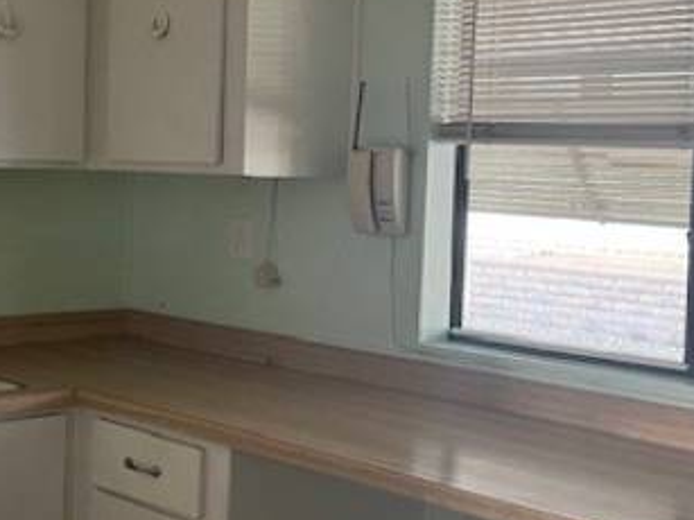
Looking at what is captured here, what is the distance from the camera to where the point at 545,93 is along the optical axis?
3.00 meters

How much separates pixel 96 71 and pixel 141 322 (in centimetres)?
80

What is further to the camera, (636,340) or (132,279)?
(132,279)

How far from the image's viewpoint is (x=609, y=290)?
297 cm

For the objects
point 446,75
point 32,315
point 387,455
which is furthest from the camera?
point 32,315

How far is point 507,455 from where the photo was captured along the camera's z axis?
2612mm

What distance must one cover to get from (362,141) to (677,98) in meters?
0.85

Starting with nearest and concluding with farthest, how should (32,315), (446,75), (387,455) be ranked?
(387,455) → (446,75) → (32,315)

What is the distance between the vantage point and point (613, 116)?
113 inches

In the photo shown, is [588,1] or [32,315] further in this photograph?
[32,315]

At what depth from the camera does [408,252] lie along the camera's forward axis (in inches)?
129

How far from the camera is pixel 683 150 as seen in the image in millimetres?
2774

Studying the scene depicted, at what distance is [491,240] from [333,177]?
437mm

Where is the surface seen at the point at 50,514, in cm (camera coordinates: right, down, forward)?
(-68, 58, 321)

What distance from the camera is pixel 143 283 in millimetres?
4047

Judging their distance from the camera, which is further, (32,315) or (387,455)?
(32,315)

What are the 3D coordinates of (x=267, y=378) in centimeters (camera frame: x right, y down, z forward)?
(-19, 29, 339)

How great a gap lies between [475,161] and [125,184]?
50.5 inches

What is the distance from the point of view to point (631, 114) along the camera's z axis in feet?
9.33

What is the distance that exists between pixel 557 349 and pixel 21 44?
1.52 metres

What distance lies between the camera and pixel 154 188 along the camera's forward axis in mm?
4010

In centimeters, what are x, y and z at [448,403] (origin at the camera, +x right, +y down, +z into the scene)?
(23, 32, 312)

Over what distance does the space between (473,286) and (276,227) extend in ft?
1.97
